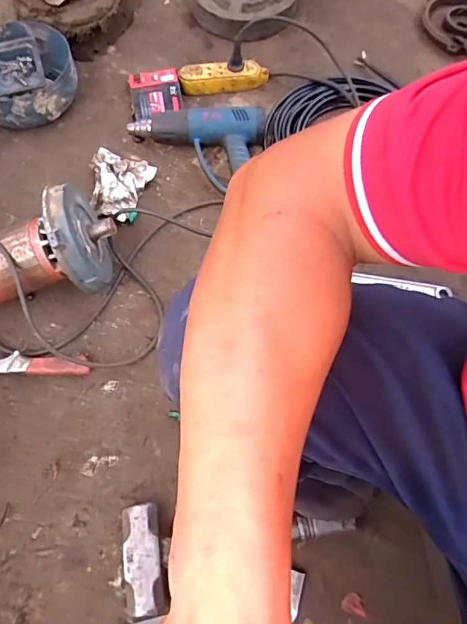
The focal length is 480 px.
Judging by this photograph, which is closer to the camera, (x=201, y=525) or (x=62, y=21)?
(x=201, y=525)

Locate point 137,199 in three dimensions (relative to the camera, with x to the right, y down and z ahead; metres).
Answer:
(-0.182, -0.214, 0.883)

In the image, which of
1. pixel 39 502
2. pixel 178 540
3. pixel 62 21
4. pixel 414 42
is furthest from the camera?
pixel 414 42

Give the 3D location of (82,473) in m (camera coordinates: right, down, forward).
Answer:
(-0.227, 0.236, 0.736)

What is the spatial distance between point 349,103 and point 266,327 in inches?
33.38

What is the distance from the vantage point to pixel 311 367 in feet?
0.903

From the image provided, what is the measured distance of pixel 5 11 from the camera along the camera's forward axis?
1.061m

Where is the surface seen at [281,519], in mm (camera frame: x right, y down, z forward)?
(22, 100, 250)

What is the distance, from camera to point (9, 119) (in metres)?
0.887

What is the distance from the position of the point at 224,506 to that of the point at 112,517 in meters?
0.537

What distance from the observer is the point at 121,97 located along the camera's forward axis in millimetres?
957

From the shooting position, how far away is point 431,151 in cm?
23.4

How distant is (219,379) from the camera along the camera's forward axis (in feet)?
0.868

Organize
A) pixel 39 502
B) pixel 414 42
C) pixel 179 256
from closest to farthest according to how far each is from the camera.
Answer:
pixel 39 502 → pixel 179 256 → pixel 414 42

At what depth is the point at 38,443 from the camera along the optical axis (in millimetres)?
748

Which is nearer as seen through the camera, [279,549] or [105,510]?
[279,549]

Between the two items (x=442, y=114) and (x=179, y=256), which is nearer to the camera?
(x=442, y=114)

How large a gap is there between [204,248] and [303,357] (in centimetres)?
61.4

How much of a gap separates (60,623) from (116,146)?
790 mm

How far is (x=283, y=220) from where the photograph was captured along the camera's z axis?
0.889ft

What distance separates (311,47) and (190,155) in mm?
357

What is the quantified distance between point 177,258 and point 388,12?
75.1 centimetres

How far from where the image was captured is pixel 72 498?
0.724m
